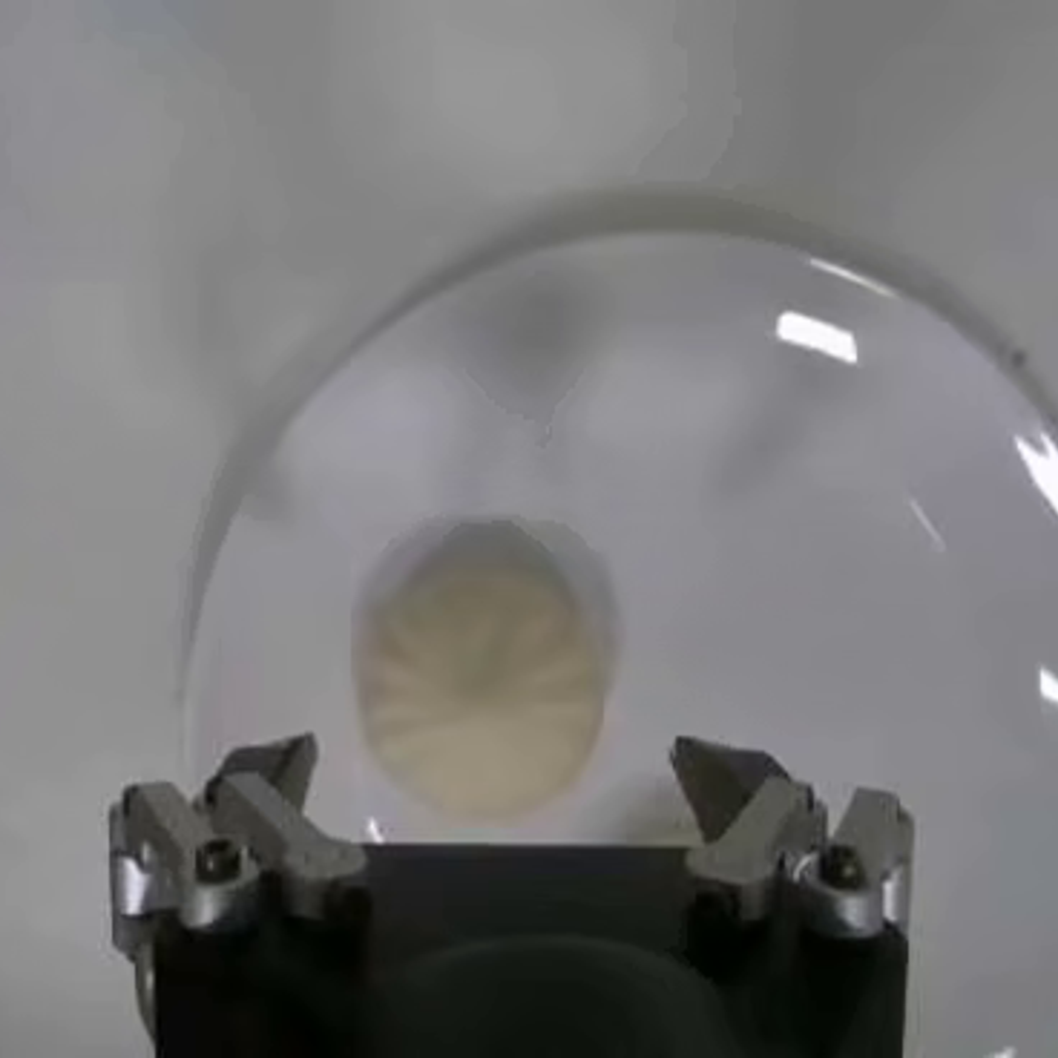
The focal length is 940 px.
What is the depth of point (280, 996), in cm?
12.8
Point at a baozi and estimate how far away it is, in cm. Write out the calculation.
Position in the image: (487, 654)
Edges: (403, 570), (561, 789)
Size in pixels = √((561 − 403)² + (789 − 570)²) = 270 px
Physical size ≈ 9.3 cm
Distance = focal length × physical size / size in pixels = 940 × 9.3 / 270 = 32.4 cm
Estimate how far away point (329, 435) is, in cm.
30.1
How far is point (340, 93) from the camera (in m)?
0.321
